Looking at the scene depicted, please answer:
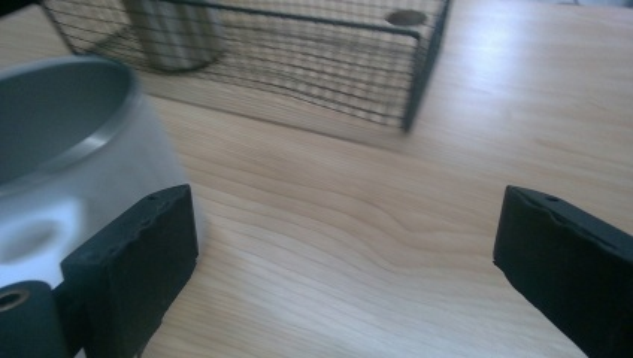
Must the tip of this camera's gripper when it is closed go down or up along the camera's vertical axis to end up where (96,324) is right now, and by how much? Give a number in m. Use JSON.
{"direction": "down", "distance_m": 0.020}

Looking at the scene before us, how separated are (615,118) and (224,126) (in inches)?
12.03

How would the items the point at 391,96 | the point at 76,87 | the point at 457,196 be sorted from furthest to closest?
the point at 391,96 > the point at 457,196 > the point at 76,87

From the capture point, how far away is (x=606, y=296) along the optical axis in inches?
2.41

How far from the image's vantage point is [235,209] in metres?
0.212

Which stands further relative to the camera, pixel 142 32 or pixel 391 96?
pixel 142 32

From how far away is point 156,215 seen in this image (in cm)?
7.0

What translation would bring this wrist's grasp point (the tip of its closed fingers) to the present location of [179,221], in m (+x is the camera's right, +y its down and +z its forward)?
(-0.042, 0.004, -0.034)

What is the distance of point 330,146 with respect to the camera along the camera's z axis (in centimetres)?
24.5

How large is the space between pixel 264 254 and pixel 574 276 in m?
0.151

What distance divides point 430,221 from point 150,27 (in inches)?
11.68

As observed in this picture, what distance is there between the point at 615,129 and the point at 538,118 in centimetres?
5.1

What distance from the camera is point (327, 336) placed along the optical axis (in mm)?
159

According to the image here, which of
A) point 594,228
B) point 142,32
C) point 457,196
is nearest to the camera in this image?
point 594,228

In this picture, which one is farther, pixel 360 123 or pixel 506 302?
pixel 360 123

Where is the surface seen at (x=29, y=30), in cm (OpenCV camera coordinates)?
(-38.3, -19.8, 43.2)

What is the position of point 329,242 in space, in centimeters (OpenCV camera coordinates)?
(0.8, 3.8, 19.3)

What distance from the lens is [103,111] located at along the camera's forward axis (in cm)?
16.1

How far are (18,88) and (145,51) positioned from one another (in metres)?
0.199

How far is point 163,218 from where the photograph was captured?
0.072 m

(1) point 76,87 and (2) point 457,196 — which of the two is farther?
(2) point 457,196

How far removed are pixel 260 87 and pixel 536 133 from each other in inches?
9.14

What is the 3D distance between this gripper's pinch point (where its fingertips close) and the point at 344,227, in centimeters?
9.0

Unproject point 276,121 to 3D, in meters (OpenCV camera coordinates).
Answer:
(-0.032, -0.047, 0.269)

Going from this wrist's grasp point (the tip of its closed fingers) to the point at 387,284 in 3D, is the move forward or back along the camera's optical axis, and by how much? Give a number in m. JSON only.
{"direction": "forward", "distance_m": 0.062}

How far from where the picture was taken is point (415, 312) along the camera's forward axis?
16.4 cm

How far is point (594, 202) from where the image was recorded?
199 mm
